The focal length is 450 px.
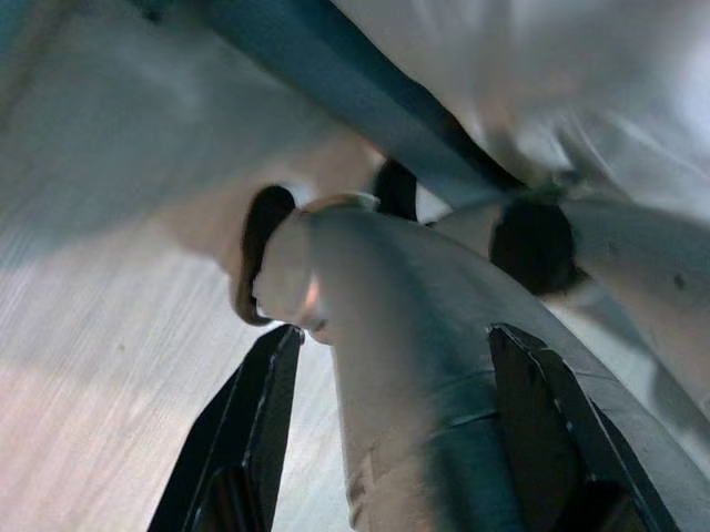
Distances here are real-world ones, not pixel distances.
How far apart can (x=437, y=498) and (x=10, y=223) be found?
1.915 feet

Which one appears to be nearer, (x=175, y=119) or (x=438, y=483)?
(x=438, y=483)

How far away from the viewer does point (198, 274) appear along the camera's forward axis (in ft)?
1.908

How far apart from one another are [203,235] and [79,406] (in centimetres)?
25.9

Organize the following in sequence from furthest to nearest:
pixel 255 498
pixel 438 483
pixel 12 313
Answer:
pixel 12 313 → pixel 438 483 → pixel 255 498

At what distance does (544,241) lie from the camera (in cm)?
33.4

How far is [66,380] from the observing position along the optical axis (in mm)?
545

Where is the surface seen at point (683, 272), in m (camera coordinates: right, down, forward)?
(0.193, 0.004, 0.267)

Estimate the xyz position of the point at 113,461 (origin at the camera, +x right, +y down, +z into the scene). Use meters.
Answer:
(-0.314, 0.253, 0.577)

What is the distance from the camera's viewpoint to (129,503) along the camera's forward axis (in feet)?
1.910

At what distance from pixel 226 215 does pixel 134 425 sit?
29.4 cm

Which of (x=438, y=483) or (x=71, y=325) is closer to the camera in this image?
(x=438, y=483)

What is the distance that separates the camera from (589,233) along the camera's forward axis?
31.5cm

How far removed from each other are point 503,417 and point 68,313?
0.578 metres

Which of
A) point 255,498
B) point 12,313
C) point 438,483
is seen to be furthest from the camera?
point 12,313

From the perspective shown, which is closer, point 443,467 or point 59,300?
point 443,467

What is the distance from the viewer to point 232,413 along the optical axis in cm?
7.8

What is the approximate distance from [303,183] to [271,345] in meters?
0.528

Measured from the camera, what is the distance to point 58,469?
0.558m

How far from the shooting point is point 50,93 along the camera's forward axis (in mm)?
481

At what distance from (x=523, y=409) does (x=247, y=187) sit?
21.10 inches

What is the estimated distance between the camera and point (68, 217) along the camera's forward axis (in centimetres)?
52.2

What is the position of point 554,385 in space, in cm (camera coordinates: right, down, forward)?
(3.6, 2.2, 8.3)
